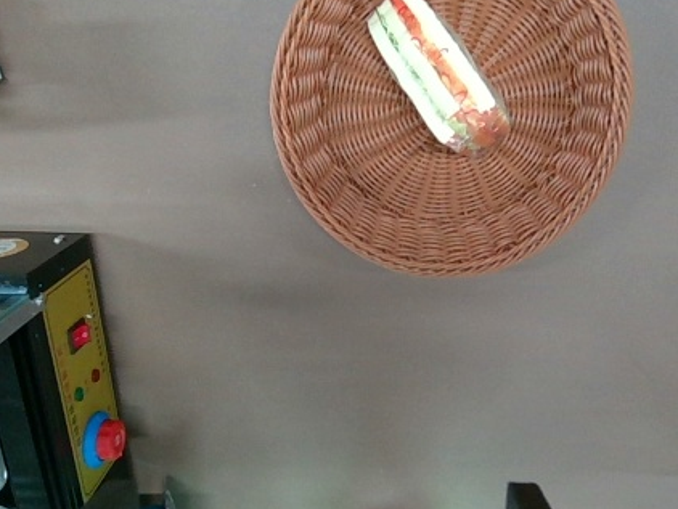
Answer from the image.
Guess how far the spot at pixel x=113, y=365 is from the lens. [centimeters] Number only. 69.2
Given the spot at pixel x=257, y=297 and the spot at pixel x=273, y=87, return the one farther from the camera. spot at pixel x=257, y=297
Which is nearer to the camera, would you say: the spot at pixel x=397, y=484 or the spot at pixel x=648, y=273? spot at pixel x=648, y=273
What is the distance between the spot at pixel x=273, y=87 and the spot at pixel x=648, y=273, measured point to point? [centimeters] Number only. 39.6
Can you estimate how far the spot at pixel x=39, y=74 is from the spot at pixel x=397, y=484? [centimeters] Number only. 56.2
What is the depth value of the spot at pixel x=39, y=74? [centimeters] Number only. 59.3
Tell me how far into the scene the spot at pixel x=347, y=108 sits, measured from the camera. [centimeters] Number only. 56.7
